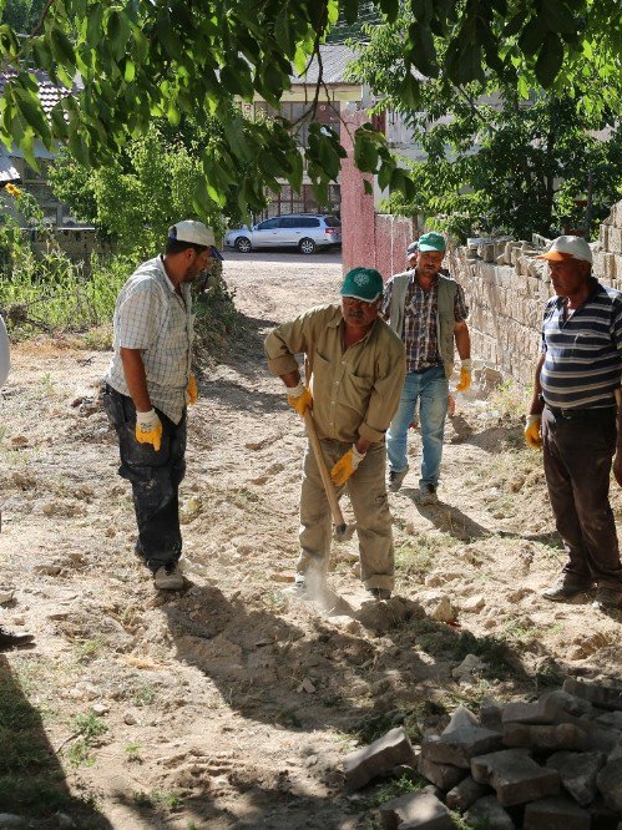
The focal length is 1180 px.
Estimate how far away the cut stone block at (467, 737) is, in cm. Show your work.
Endpoints: (423, 758), (473, 713)
Real size ≈ 21.9 cm
Size in pixels = sqrt((473 - 423)^2 + (758 - 713)^2) = 67 px
Depth = focal length * real size / size in pixels = 1180 * 21.9 / 67 = 385.7 cm
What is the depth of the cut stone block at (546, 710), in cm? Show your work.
Endpoints: (501, 716), (590, 705)
Real size ≈ 30.0 cm
Size in pixels = sqrt((590 - 501)^2 + (716 - 705)^2) = 90 px
Depth = focal length * real size / size in pixels = 1180 * 30.0 / 90 = 393.3 cm
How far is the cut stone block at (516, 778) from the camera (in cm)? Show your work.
Endpoints: (473, 778), (560, 778)
Real size ≈ 26.8 cm
Size in pixels = 560 - 473 = 87 px
Depth = focal length * real size / size in pixels = 1180 * 26.8 / 87 = 363.5 cm
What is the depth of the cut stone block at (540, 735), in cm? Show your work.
Endpoints: (502, 736), (588, 737)
Real size ≈ 27.8 cm
Size in pixels = sqrt((588 - 502)^2 + (737 - 736)^2) = 86 px
Depth = focal length * real size / size in pixels = 1180 * 27.8 / 86 = 381.4 cm
